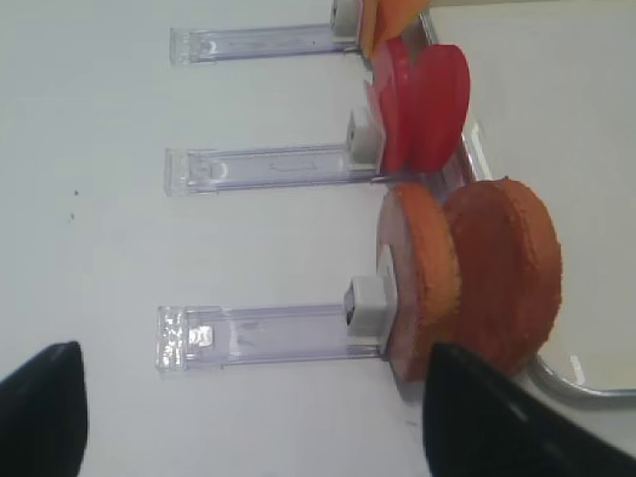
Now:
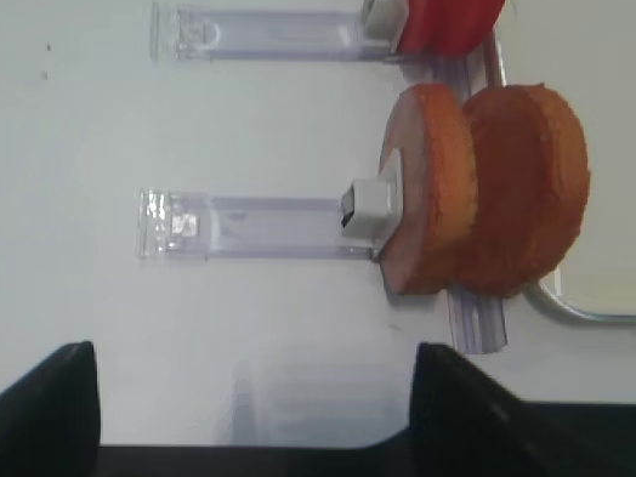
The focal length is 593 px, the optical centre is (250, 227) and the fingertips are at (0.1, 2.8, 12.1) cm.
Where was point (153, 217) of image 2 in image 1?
[171, 331]
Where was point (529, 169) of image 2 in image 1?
[506, 248]
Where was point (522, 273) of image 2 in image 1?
[518, 345]
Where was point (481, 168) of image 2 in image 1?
[460, 249]
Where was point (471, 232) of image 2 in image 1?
[460, 304]
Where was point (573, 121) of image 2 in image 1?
[537, 203]
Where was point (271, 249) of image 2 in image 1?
[283, 353]
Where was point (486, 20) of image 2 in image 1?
[452, 135]
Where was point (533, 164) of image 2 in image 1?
[508, 242]
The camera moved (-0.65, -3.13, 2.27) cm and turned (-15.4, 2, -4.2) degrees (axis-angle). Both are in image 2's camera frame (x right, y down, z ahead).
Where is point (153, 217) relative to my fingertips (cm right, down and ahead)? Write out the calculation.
Same point in image 1: (171, 331)
Lens distortion: small
Without the rotation = (171, 331) rotated by (15.4, -2, 4.2) degrees = (149, 164)
Disparity in y = 164 − 217 = -53 px
Pixels from centre = 164 − 227 = -63 px
Depth = (focal length × move down − pixels from centre × move ahead) / disparity = (593 × (-3.13) − (-63) × 2.27) / (-53) = (-1856.09 − (-143.01)) / (-53) = -1713.08 / (-53) = 32.3 cm
Right of the camera = (x − centre x) × depth / focal length = (153 − 250) × 32.3 / 593 = -5.3 cm
Down from the camera = (y − centre y) × depth / focal length = (217 − 227) × 32.3 / 593 = -0.5 cm
From the fingertips = (right, down, depth) − fingertips = (-5.3, -0.5, 32.3) − (0.1, 2.8, 12.1) = (-5.4, -3.3, 20.2) cm
Between the fingers? no
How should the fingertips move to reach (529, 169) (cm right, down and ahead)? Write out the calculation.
Same point in image 1: (506, 248)
Lens distortion: small
Without the rotation = (506, 248) rotated by (15.4, -2, 4.2) degrees = (491, 105)
Disparity in y = 105 − 169 = -64 px
Pixels from centre = 105 − 227 = -122 px
Depth = (focal length × move down − pixels from centre × move ahead) / disparity = (593 × (-3.13) − (-122) × 2.27) / (-64) = (-1856.09 − (-276.94)) / (-64) = -1579.15 / (-64) = 24.7 cm
Right of the camera = (x − centre x) × depth / focal length = (529 − 250) × 24.7 / 593 = 11.6 cm
Down from the camera = (y − centre y) × depth / focal length = (169 − 227) × 24.7 / 593 = -2.4 cm
From the fingertips = (right, down, depth) − fingertips = (11.6, -2.4, 24.7) − (0.1, 2.8, 12.1) = (11.5, -5.2, 12.6) cm
Between the fingers? no
